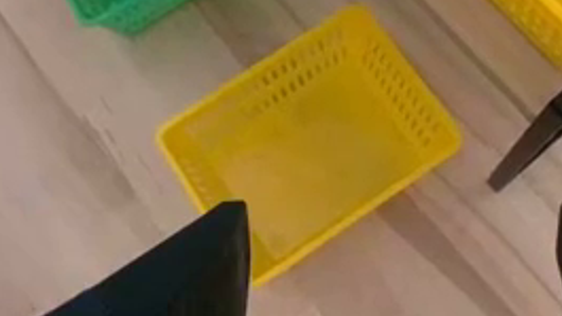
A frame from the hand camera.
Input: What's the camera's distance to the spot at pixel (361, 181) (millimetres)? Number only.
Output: 457
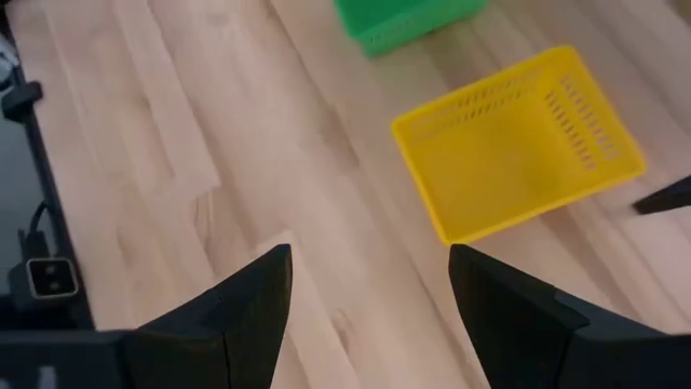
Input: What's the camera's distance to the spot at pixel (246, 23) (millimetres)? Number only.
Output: 408
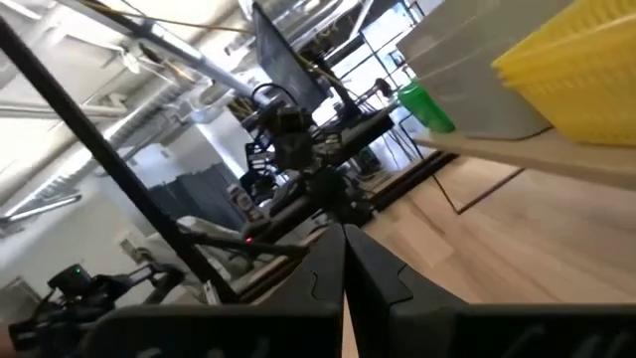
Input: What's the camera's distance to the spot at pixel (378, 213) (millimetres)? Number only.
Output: 768
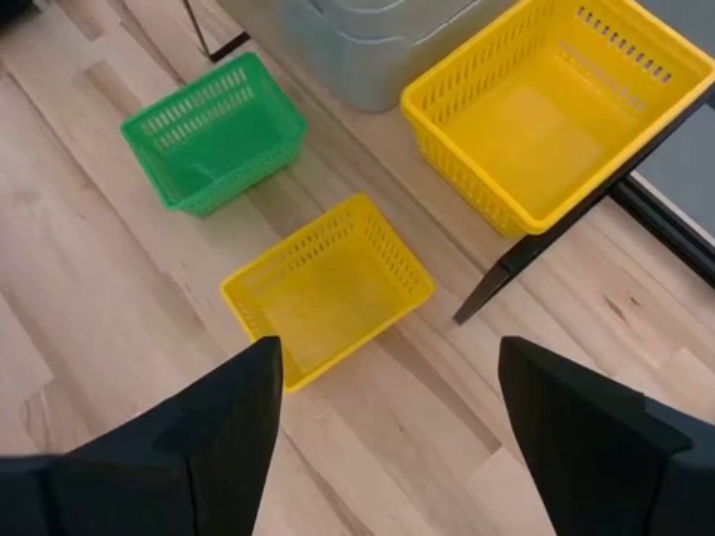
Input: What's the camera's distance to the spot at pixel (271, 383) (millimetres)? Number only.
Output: 91
